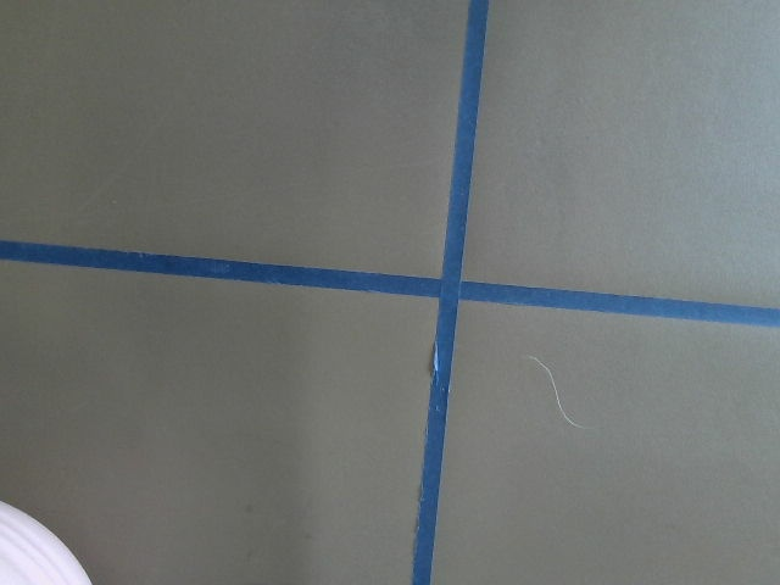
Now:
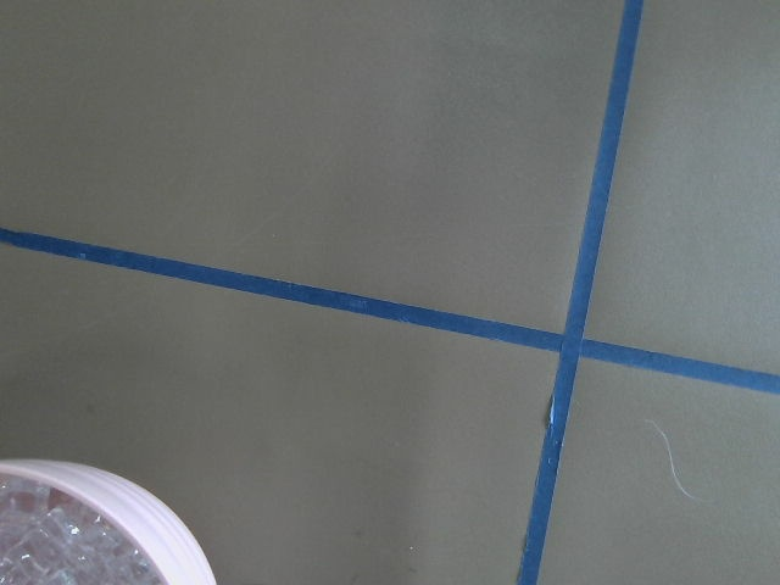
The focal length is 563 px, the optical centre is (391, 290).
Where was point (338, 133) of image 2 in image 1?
[174, 78]
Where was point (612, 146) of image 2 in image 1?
[475, 74]
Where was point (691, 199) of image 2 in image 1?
[559, 125]
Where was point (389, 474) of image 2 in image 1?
[275, 444]
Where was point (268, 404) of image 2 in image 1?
[134, 387]
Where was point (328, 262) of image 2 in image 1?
[181, 226]
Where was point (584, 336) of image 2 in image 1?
[462, 279]
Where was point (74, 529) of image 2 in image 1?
out of view
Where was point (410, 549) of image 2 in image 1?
[305, 515]
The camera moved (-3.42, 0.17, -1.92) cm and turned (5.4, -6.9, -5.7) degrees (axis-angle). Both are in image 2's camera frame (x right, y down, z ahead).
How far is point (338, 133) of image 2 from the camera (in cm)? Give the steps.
In image 1: (174, 78)
Lens distortion: small
Corrected for the turn = (174, 78) rotated by (-5.4, 6.9, 5.7) degrees = (272, 127)
Disparity in x = 272 - 338 = -66 px
Pixels from centre = 272 - 391 = -119 px
Depth = (focal length * move right - pixels from centre * move ahead) / disparity = (563 * (-3.42) - (-119) * (-1.92)) / (-66) = (-1925.46 - 228.48) / (-66) = -2153.94 / (-66) = 32.6 cm
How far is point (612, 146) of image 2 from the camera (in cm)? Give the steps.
In image 1: (475, 74)
Lens distortion: small
Corrected for the turn = (475, 74) rotated by (-5.4, 6.9, 5.7) degrees = (561, 141)
Disparity in x = 561 - 612 = -51 px
Pixels from centre = 561 - 391 = 170 px
Depth = (focal length * move right - pixels from centre * move ahead) / disparity = (563 * (-3.42) - 170 * (-1.92)) / (-51) = (-1925.46 - (-326.4)) / (-51) = -1599.06 / (-51) = 31.4 cm
